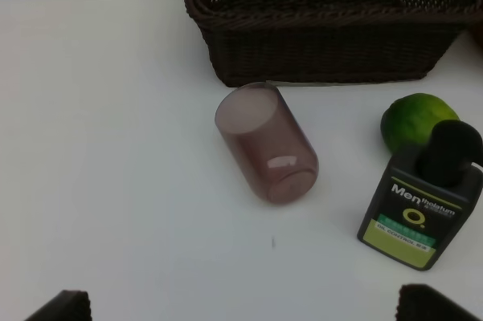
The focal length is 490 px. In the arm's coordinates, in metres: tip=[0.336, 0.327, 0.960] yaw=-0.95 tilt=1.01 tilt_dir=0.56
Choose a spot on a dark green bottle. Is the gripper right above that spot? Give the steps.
Dark green bottle: pixel (422, 201)
Going straight down, the gripper lands: below the image
Gap right in the image ~ 0.144 m
Gap up in the image ~ 0.137 m
Image right, in the arm's axes = (cos(yaw), sin(yaw)) = (cos(-0.95), sin(-0.95)) = (0.582, -0.813)
Image up, in the arm's axes = (-sin(yaw), cos(yaw)) = (0.813, 0.582)
Move = gap right * image right + gap up * image up = 0.144 * (0.582, -0.813) + 0.137 * (0.813, 0.582) = (0.195, -0.037) m
New position = tip + move = (0.336, 0.327) + (0.195, -0.037) = (0.531, 0.290) m
Distance to move = sqrt(0.195**2 + (-0.037)**2) = 0.198 m
Lined up (within 0.02 m)? 0.198 >= 0.02, so no
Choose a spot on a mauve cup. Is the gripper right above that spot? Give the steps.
Mauve cup: pixel (267, 145)
Going straight down, the gripper lands: below the image
Gap right in the image ~ 0.046 m
Gap up in the image ~ 0.213 m
Image right, in the arm's axes = (cos(yaw), sin(yaw)) = (cos(-0.95), sin(-0.95)) = (0.582, -0.813)
Image up, in the arm's axes = (-sin(yaw), cos(yaw)) = (0.813, 0.582)
Move = gap right * image right + gap up * image up = 0.046 * (0.582, -0.813) + 0.213 * (0.813, 0.582) = (0.200, 0.087) m
New position = tip + move = (0.336, 0.327) + (0.200, 0.087) = (0.536, 0.414) m
Distance to move = sqrt(0.200**2 + 0.087**2) = 0.218 m
Lined up (within 0.02 m)? 0.218 >= 0.02, so no
